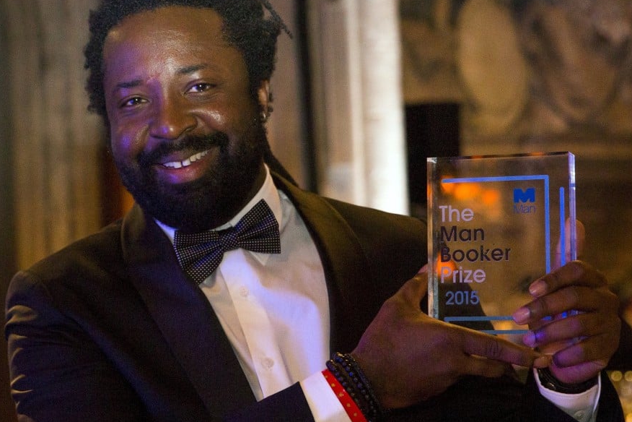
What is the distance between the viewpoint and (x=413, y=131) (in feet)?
8.10

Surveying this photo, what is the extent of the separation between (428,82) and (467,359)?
21.2 ft

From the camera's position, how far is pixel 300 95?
17.1 ft

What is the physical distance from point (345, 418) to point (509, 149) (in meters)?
7.09

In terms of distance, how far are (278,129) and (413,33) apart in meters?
2.86

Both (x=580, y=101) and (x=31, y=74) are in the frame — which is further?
(x=580, y=101)

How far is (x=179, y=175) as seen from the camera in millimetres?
1660

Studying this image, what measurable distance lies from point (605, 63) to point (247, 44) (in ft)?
24.4

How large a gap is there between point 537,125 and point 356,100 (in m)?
3.58

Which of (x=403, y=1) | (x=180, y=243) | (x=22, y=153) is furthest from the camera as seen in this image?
(x=403, y=1)

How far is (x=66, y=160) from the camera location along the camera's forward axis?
16.6ft

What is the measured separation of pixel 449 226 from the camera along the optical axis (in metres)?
1.49

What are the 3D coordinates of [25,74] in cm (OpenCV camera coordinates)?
(-163, -77, 506)

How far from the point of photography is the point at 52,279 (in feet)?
5.32

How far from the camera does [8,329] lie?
162 cm

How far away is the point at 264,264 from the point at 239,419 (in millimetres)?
465

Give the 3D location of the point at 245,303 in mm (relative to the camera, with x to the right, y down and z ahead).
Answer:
(-137, 180, 1758)

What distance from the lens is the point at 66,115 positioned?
5.06 m

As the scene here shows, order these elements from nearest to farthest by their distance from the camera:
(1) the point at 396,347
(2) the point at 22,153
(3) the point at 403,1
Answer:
(1) the point at 396,347 < (2) the point at 22,153 < (3) the point at 403,1

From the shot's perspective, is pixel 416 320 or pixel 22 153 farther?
pixel 22 153

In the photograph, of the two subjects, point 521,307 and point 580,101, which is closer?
point 521,307

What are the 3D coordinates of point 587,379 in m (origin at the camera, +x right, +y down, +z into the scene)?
(0.45, 0.28, 1.50)

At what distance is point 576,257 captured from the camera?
1.46 metres
